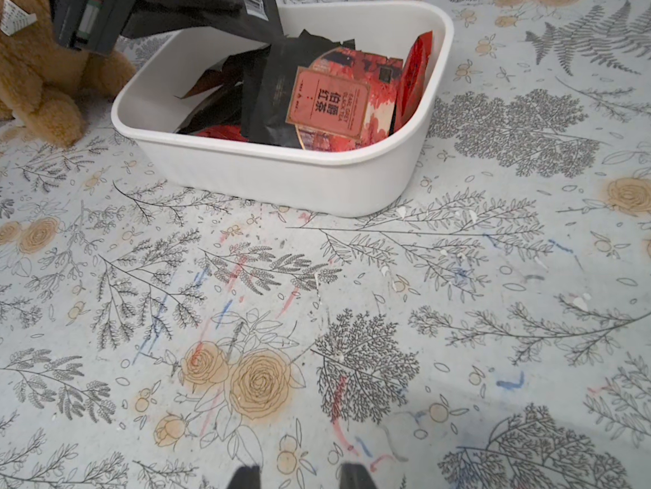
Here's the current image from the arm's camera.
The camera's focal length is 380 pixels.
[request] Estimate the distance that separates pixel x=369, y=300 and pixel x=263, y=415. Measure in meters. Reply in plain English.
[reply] In the real scene, pixel x=369, y=300 and pixel x=263, y=415 are separated by 0.089 meters, point to point.
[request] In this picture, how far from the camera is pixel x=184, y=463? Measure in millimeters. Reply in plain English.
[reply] In camera coordinates, pixel x=184, y=463 has a depth of 194 millimeters.
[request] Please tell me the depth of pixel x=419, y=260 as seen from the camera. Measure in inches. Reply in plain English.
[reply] The distance from the camera to pixel x=419, y=260 is 9.7 inches.
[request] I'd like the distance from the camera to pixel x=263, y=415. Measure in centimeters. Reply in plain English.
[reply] The estimated depth of pixel x=263, y=415 from the camera is 20.3 centimeters.
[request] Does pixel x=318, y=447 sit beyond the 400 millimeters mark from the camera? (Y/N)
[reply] N
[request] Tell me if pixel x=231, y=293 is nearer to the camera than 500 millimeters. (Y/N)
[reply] Y
